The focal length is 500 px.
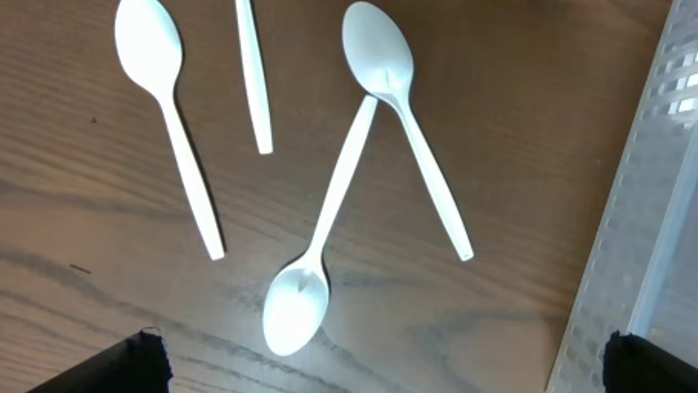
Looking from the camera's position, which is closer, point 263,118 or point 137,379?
point 137,379

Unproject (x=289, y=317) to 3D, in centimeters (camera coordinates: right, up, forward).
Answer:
(-3.6, -7.3, 30.7)

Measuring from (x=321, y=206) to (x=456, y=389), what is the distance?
0.466ft

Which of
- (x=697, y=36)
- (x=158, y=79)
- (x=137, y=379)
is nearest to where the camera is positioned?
(x=137, y=379)

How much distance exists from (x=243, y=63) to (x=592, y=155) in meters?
0.22

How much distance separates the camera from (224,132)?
30.5 centimetres

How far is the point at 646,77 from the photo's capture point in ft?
0.96

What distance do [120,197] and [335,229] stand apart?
13.2cm

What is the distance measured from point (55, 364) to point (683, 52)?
0.41 meters

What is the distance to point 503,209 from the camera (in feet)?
0.99

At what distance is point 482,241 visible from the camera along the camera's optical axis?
303 millimetres

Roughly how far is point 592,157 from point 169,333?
0.927ft

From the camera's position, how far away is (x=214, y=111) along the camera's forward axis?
30.4 cm

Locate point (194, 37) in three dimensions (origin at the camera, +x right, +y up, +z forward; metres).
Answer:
(-0.092, 0.095, 0.301)

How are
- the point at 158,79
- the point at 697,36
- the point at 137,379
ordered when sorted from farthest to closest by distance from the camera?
the point at 158,79 > the point at 697,36 > the point at 137,379

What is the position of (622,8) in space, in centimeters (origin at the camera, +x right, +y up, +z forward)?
(16.6, 11.4, 28.9)

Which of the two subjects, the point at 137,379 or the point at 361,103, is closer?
the point at 137,379

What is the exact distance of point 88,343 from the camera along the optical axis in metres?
0.32

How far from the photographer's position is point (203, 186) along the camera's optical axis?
30.7cm

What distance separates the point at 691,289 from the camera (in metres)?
0.30

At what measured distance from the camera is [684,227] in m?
0.29

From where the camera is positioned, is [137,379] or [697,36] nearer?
[137,379]

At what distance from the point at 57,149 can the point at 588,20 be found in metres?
0.33
